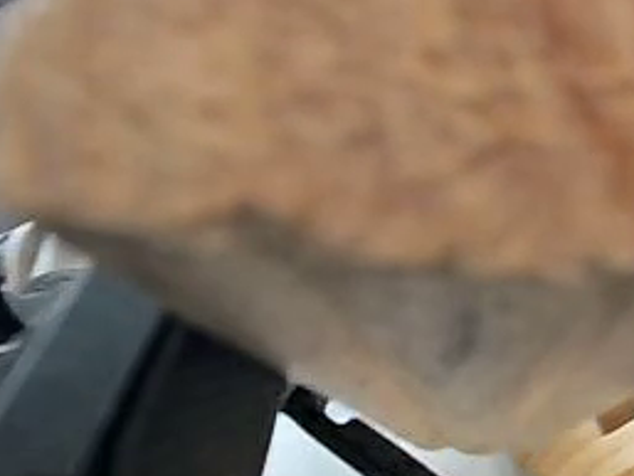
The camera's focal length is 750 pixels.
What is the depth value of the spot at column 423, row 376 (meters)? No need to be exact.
Around 0.07 m.
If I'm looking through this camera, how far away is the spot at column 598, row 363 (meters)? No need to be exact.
Depth: 0.07 m.
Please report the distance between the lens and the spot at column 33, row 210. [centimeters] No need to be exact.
About 5 cm from the camera.
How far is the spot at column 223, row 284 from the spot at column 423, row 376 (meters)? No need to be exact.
About 0.02 m, straight-line.
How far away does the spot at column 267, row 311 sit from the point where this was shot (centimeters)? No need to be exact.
About 6 cm from the camera.
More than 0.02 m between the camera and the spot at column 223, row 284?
Yes.
